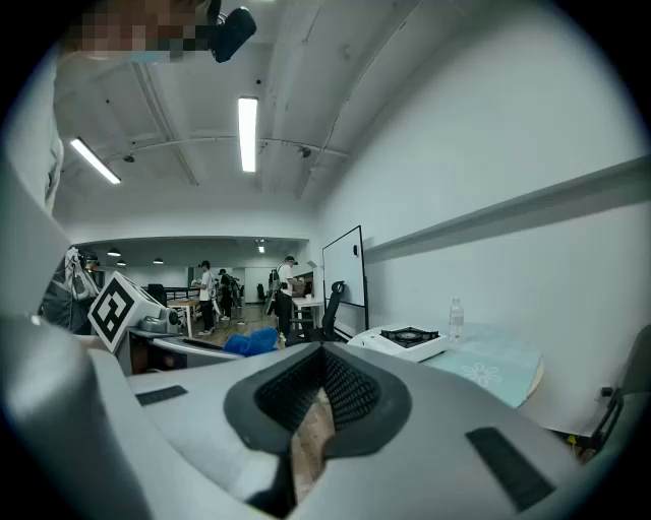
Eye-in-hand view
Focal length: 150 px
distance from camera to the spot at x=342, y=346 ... 0.10 m
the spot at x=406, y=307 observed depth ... 1.40 m
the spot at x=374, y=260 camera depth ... 1.86 m
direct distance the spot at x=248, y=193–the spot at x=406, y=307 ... 3.64 m
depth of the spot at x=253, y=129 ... 1.31 m
